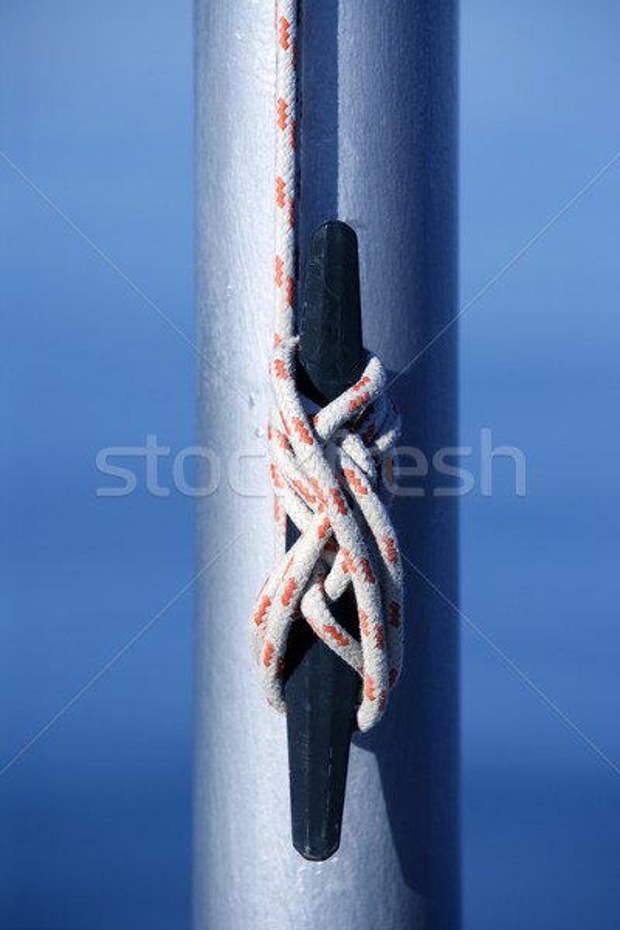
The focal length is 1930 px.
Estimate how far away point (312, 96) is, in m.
0.630
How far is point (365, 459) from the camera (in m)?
0.627
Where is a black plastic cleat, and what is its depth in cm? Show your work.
Position in the image: (307, 653)
Edge pixels: (316, 857), (335, 220)
Apparent size = sqrt((335 - 316)**2 + (857 - 220)**2) = 637 px
Actual size ~ 20.5 cm
Distance from the camera = focal length * actual size / apparent size = 1930 * 20.5 / 637 = 62.1 cm
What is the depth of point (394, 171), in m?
0.641
